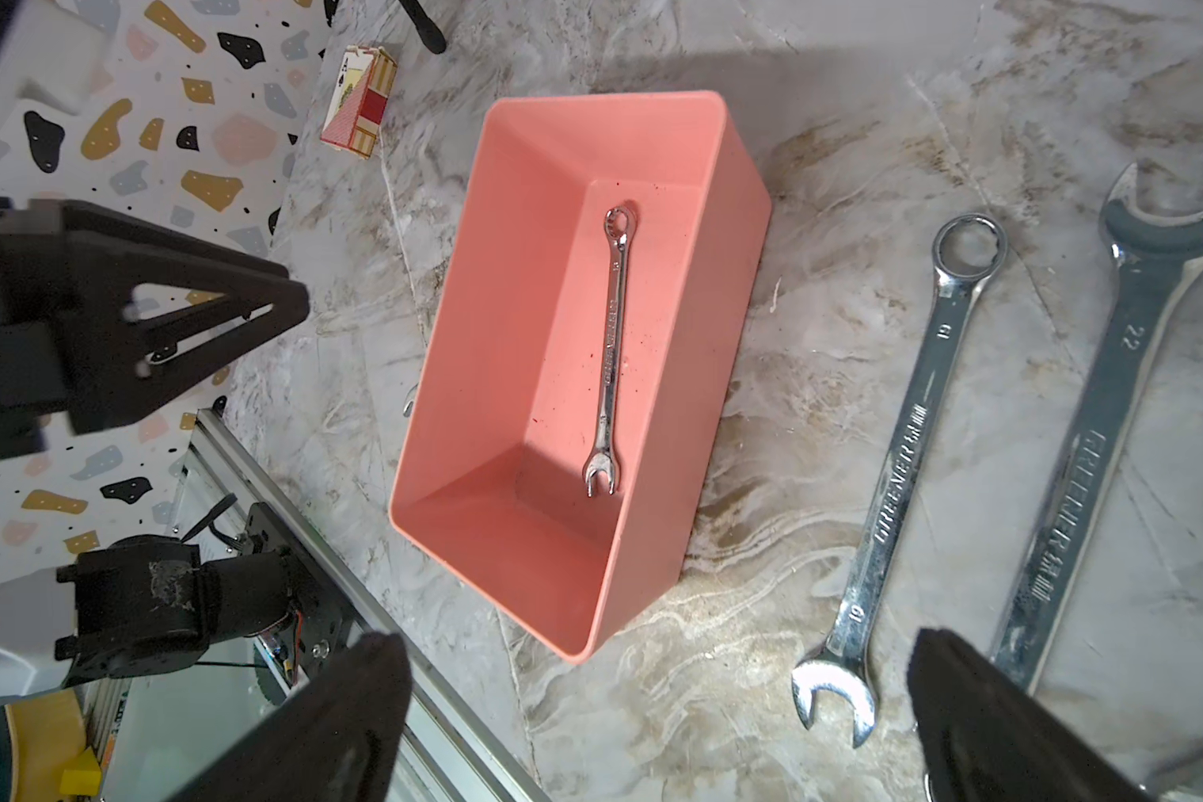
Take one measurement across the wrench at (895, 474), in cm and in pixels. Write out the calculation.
Real span: about 21.0 cm
Edges: (835, 692), (968, 214)
Span in the image = sqrt((968 - 835)^2 + (692 - 214)^2) = 496 px
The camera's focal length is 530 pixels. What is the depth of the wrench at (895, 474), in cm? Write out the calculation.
Distance from the camera = focal length * real span / span in the image = 530 * 21.0 / 496 = 22.4 cm
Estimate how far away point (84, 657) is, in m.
0.351
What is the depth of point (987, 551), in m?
0.222
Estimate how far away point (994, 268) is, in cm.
22.9
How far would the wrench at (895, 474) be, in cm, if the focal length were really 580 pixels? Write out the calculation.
Distance from the camera = focal length * real span / span in the image = 580 * 21.0 / 496 = 24.6 cm
